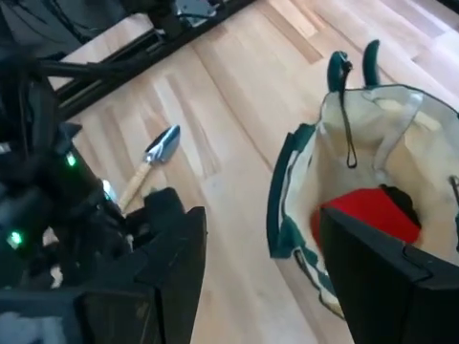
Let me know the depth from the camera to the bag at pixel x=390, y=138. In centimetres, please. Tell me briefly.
Approximately 32.9 cm.

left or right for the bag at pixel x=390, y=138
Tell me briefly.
Right!

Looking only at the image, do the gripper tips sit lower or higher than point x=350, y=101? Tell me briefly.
The gripper tips are lower in the image.

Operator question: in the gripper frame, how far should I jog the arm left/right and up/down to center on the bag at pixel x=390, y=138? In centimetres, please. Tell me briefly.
Move the gripper 14.9 cm right and 2.8 cm down.

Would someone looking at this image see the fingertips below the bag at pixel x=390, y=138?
Yes.

